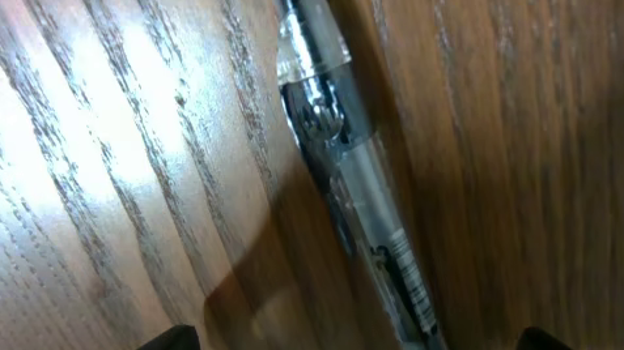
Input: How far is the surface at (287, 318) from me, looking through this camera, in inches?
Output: 3.9 inches, roughly.
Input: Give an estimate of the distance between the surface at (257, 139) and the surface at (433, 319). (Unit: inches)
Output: Estimated: 2.1 inches.
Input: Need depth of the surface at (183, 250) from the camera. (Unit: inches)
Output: About 3.8 inches from the camera.
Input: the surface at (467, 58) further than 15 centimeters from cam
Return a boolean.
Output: False
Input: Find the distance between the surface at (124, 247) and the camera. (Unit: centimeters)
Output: About 9.7 centimeters from the camera.
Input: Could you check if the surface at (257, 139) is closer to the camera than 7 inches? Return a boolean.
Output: True
